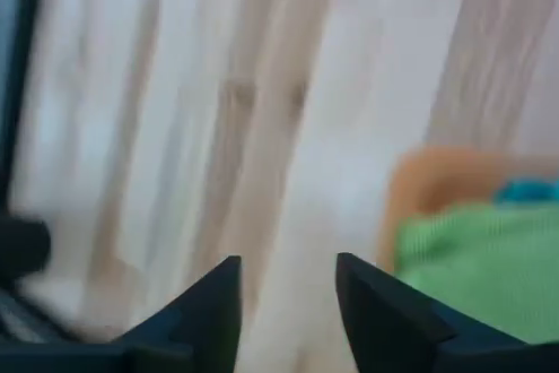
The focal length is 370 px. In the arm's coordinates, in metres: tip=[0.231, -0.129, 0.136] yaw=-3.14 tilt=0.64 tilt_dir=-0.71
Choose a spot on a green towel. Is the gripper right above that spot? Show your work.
Green towel: at (497, 271)
Going straight down, the gripper lands at: (382, 246)
Error right in the picture ≈ 0.060 m
Error up in the picture ≈ -0.006 m
Picture right, in the arm's axes = (cos(yaw), sin(yaw)) = (cos(-3.14), sin(-3.14)) = (-1.000, -0.002)
Picture up, in the arm's axes = (-sin(yaw), cos(yaw)) = (0.002, -1.000)
Move = error right × picture right + error up × picture up = 0.060 × (-1.000, -0.002) + (-0.006) × (0.002, -1.000) = (-0.060, 0.006) m
Goal = tip + move = (0.231, -0.129) + (-0.060, 0.006) = (0.171, -0.123) m
Length of the move = √((-0.060)² + 0.006²) = 0.060 m
Lined up (within 0.02 m)? 0.060 ≥ 0.02, so no
